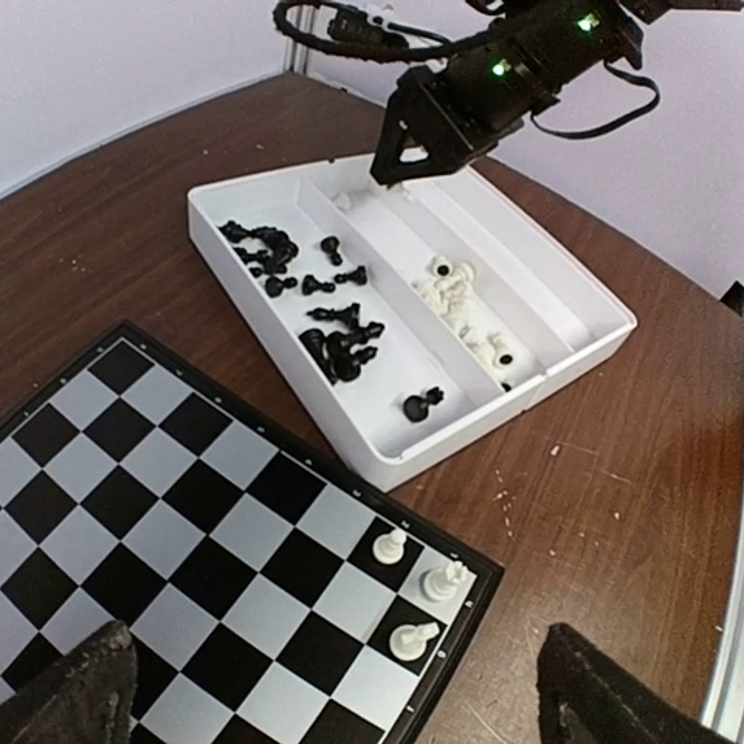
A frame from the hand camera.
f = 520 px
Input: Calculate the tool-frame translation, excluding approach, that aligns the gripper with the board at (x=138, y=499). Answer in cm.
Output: Aligning the claw with the board at (x=138, y=499) in gripper coordinates takes 10.4 cm to the left and 7.2 cm down.
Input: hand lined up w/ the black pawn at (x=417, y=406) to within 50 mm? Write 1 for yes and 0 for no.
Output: 0
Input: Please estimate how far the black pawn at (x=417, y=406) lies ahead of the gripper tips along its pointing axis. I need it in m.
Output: Along the gripper's pointing direction, the black pawn at (x=417, y=406) lies ahead of the fingertips by 0.226 m.
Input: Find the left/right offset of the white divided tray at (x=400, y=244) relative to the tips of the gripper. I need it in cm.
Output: Seen from the wrist camera, the white divided tray at (x=400, y=244) is offset from the fingertips by 5.4 cm to the right.
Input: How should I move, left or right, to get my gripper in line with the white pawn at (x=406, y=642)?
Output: Relative to the gripper, the white pawn at (x=406, y=642) is on the right.
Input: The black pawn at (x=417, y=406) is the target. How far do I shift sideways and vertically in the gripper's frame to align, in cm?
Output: To center the black pawn at (x=417, y=406) on the tool axis, the gripper moves 4.9 cm to the right and 5.8 cm down.
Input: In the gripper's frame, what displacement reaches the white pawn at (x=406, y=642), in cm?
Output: The fingertips will meet the white pawn at (x=406, y=642) after a gripper-frame move of 3.1 cm to the right, 10.6 cm down and 8.5 cm forward.
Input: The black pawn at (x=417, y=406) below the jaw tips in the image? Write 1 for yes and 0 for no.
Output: 0.
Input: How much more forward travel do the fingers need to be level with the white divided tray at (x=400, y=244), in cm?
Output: The fingertips would come level with the white divided tray at (x=400, y=244) after a forward move of 38.7 cm.
